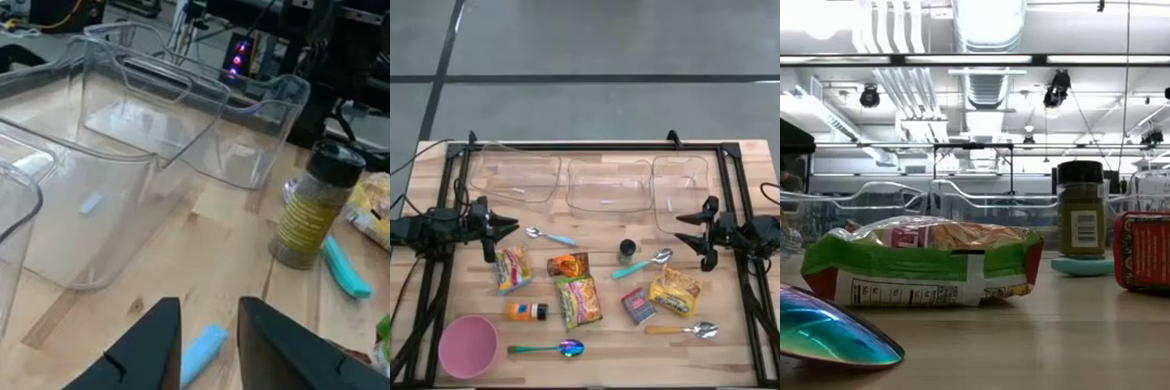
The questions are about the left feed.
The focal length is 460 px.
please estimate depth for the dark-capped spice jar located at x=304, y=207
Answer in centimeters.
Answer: 37.7 centimeters
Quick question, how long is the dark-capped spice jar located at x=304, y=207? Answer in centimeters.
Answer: 11.0 centimeters
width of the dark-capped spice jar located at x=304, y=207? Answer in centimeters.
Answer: 4.0 centimeters
